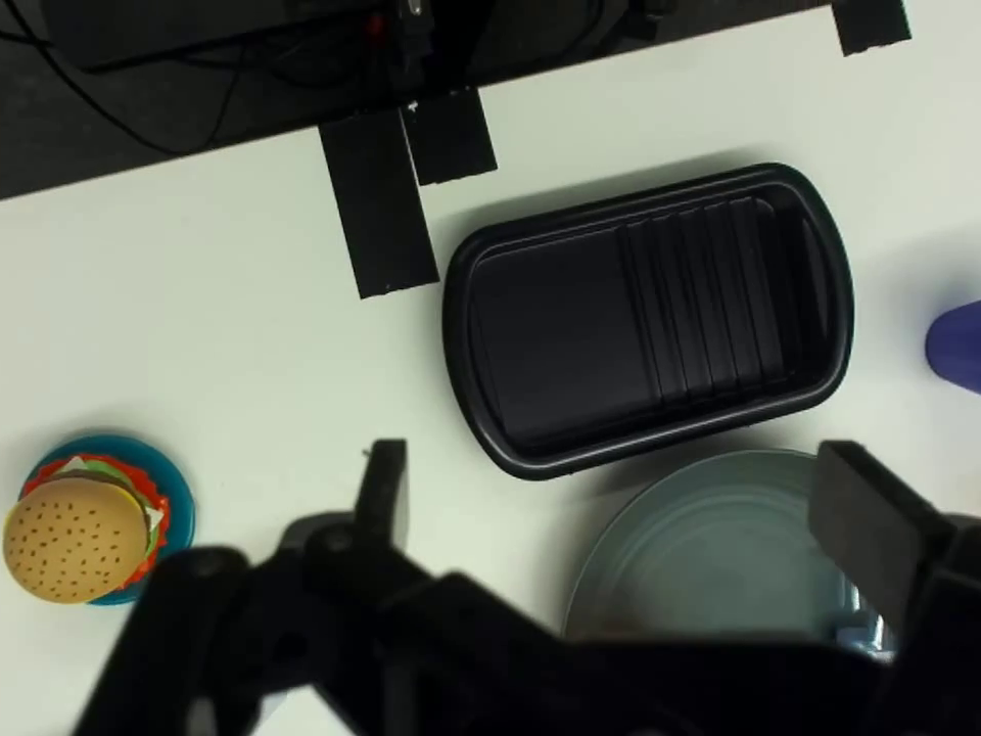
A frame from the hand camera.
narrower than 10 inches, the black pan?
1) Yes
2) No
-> 1)
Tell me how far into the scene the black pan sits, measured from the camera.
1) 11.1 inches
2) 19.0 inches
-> 2)
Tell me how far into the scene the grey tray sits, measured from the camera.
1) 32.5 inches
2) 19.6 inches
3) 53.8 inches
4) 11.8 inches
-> 2)
